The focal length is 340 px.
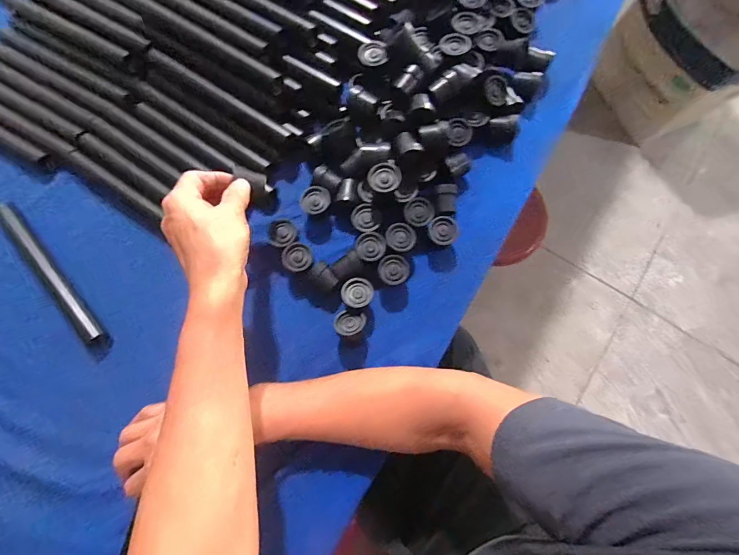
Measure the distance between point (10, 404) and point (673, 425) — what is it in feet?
4.926

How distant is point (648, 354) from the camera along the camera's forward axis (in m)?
1.090

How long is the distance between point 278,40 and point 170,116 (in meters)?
0.171

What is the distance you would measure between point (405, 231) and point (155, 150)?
34.3cm

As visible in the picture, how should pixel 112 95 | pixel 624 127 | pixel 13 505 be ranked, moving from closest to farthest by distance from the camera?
pixel 13 505 < pixel 112 95 < pixel 624 127

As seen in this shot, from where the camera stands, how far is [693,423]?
1034 millimetres

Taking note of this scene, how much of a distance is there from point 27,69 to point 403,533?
32.29 inches

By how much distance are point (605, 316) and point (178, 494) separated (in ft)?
4.200

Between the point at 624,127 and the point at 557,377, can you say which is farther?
the point at 624,127

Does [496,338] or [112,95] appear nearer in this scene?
[112,95]

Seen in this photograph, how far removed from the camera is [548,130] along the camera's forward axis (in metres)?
0.468

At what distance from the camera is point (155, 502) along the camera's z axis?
0.229 meters

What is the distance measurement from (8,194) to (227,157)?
0.281m

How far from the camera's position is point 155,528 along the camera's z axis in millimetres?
222

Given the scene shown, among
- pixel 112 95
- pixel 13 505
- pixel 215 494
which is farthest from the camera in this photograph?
pixel 112 95

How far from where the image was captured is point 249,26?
42.3 cm

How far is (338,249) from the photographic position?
425 millimetres

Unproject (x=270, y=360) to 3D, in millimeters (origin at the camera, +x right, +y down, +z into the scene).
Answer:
(-120, 101, 417)

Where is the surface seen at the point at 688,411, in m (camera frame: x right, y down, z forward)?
(0.975, 0.410, 1.045)

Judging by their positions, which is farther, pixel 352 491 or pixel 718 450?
pixel 718 450

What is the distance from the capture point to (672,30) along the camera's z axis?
1008 mm

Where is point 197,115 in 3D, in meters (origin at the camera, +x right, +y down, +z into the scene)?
(-0.226, -0.212, 0.449)

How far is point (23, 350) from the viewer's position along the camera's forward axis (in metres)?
0.405
